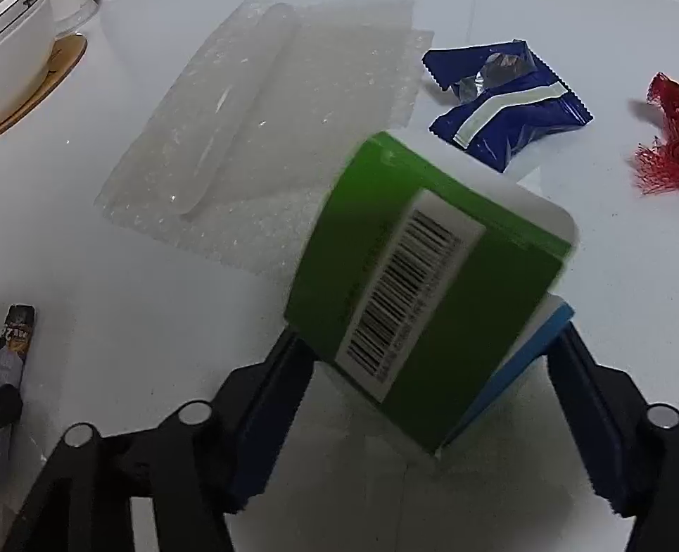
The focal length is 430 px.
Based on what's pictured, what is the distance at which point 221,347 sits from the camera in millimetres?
184

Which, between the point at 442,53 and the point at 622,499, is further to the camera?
the point at 442,53

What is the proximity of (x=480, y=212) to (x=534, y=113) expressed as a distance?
6.26 inches

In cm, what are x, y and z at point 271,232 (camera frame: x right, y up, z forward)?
(-3.3, 2.0, 20.9)

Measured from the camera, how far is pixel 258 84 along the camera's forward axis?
0.275 metres

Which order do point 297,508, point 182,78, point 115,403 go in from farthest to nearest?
point 182,78 → point 115,403 → point 297,508

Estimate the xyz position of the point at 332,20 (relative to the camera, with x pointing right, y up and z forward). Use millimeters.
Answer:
(-14, 204, 308)

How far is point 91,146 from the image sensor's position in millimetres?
281

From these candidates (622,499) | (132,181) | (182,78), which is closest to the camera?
(622,499)

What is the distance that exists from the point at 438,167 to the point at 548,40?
0.271 m

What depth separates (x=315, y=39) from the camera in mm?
295

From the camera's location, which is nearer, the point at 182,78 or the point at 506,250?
the point at 506,250

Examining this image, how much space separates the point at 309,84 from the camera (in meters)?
0.265

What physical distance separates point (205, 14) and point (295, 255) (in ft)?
1.027

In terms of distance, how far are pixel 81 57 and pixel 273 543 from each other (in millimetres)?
487

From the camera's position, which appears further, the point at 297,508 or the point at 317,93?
the point at 317,93

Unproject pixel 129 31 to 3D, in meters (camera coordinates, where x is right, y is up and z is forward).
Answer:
(-0.249, 0.251, 0.384)

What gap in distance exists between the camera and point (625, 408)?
0.232 ft

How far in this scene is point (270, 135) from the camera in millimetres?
245

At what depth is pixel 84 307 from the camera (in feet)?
0.684

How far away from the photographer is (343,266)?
3.40 inches

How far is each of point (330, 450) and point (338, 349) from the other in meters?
0.082

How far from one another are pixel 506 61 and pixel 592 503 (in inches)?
8.27
